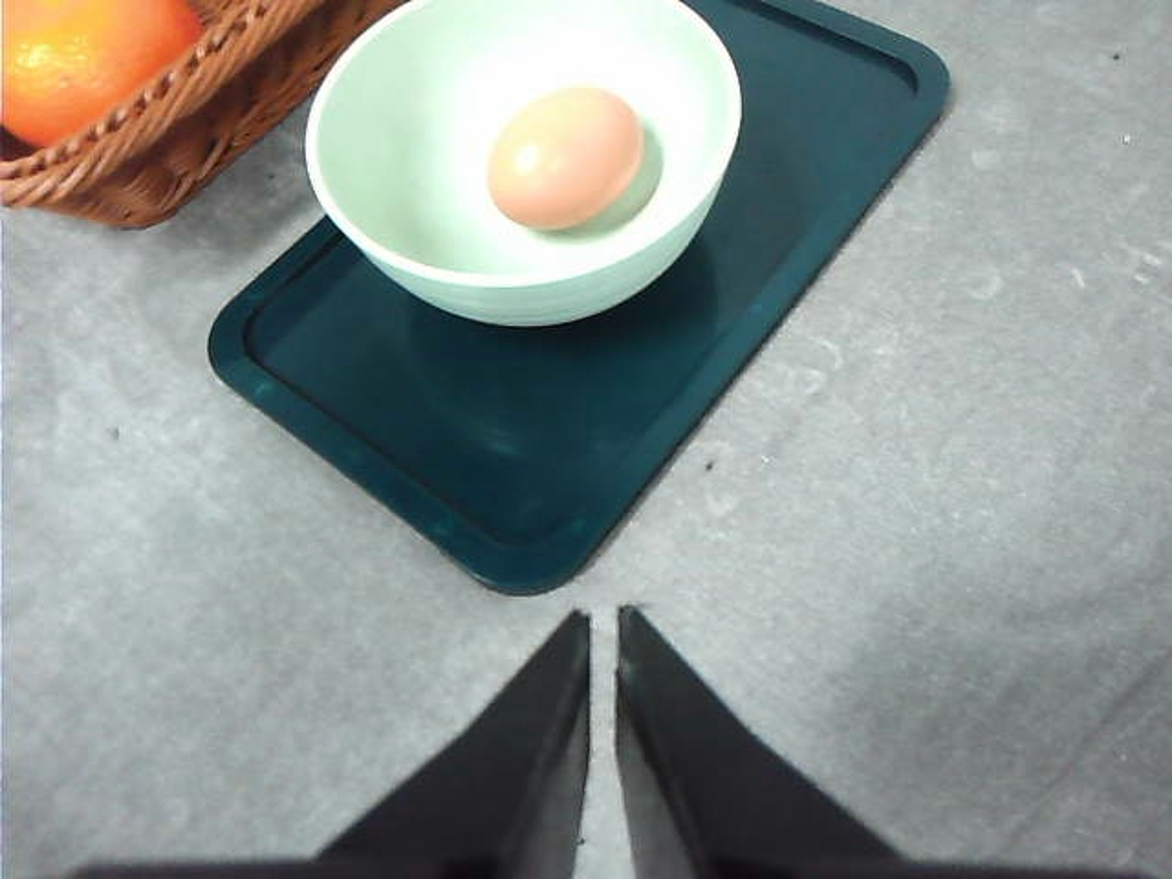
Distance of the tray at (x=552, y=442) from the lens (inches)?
Approximately 10.7 inches.
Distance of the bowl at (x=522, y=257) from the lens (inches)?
Approximately 11.8 inches.
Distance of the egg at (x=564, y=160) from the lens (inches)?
Approximately 10.7 inches.
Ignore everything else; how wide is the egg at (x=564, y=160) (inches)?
Approximately 2.2 inches.
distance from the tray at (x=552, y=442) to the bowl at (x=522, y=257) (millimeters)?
Approximately 73 millimeters.
